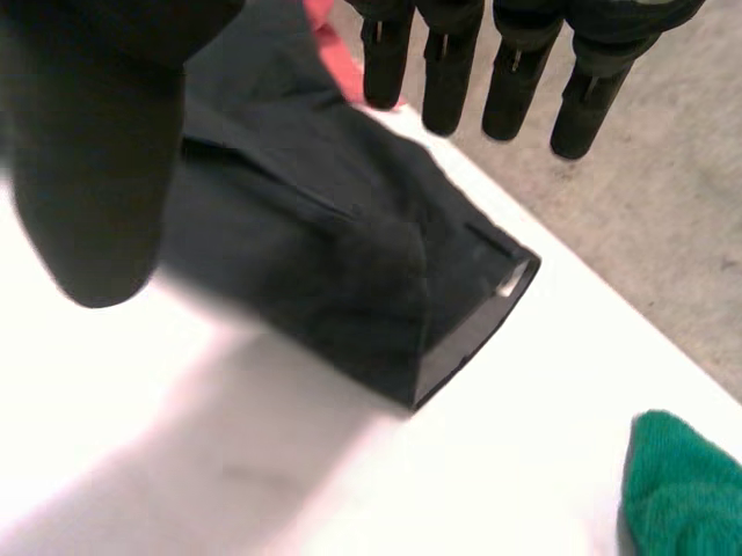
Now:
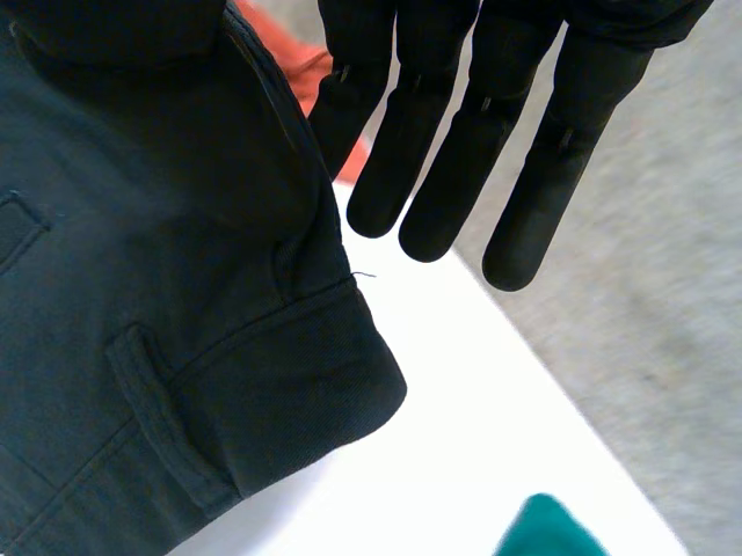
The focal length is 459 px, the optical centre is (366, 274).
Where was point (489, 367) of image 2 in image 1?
[550, 282]
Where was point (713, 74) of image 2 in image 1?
out of view
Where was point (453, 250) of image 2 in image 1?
[476, 164]
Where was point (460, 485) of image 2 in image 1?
[562, 417]
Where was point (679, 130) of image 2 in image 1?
out of view
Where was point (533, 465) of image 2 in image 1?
[626, 381]
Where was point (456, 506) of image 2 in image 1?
[565, 442]
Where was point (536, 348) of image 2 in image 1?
[588, 259]
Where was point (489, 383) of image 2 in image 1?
[555, 300]
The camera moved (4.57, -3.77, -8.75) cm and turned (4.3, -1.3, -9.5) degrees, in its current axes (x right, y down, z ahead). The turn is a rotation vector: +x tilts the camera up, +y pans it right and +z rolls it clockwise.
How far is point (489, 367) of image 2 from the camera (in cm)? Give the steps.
In image 1: (550, 282)
Lens distortion: small
Without the rotation = (550, 282) rotated by (-4.3, 1.3, 9.5) degrees = (557, 348)
Shift in x = 557 - 489 = 68 px
Pixels from centre = 557 - 366 = 191 px
Depth = (focal length * move right - pixels from centre * move ahead) / shift = (459 * 4.57 - 191 * (-8.75)) / 68 = (2097.63 - (-1671.25)) / 68 = 3768.88 / 68 = 55.4 cm
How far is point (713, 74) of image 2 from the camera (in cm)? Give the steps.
In image 1: out of view, so can't triangulate
Depth by eye: about 47.6 cm
